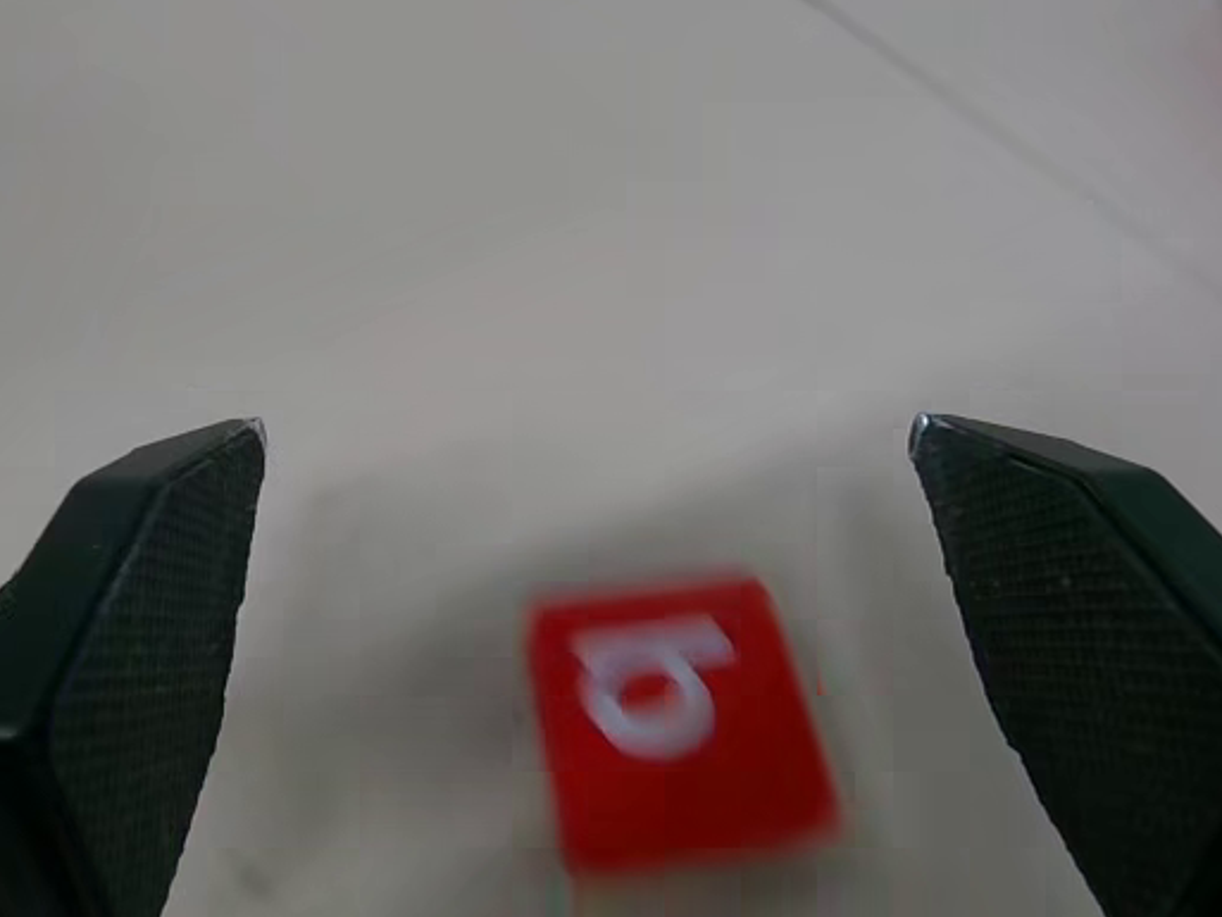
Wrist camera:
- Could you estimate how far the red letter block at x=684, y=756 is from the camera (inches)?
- Close to 4.0 in.
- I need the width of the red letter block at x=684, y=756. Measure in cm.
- roughly 3.0 cm
